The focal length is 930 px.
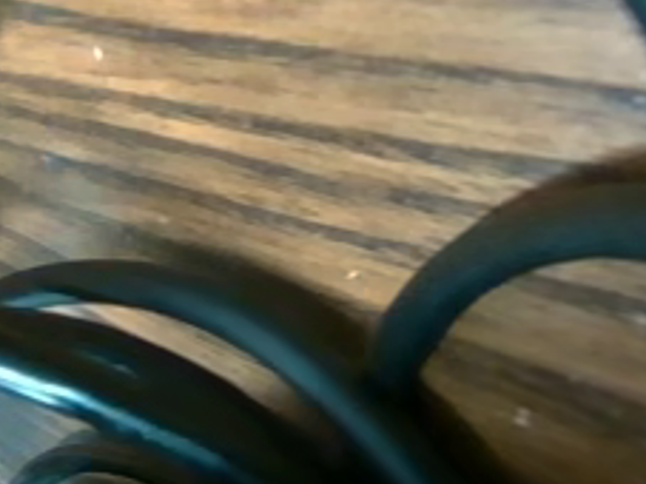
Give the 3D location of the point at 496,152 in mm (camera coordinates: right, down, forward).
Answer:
(11, -6, 62)

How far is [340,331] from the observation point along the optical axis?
0.256ft

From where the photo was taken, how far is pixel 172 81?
78 mm

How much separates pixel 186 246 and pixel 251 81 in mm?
21

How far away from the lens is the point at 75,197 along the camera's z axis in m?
0.095

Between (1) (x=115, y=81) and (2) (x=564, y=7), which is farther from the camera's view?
(1) (x=115, y=81)

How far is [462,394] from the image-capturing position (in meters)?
0.073

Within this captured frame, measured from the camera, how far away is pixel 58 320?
0.294 ft

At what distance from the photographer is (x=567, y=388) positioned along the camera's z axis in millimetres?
66

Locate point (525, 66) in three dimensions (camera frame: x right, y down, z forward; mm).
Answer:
(12, -10, 58)

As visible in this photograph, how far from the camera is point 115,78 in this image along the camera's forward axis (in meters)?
0.083

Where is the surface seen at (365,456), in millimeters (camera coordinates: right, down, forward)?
(3, 17, 76)

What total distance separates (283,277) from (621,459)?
0.095 feet

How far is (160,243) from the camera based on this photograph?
89mm

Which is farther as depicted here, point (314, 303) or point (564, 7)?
point (314, 303)

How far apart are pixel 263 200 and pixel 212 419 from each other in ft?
0.069

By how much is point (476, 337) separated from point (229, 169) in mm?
24

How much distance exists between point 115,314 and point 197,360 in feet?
0.041

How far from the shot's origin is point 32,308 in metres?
0.092
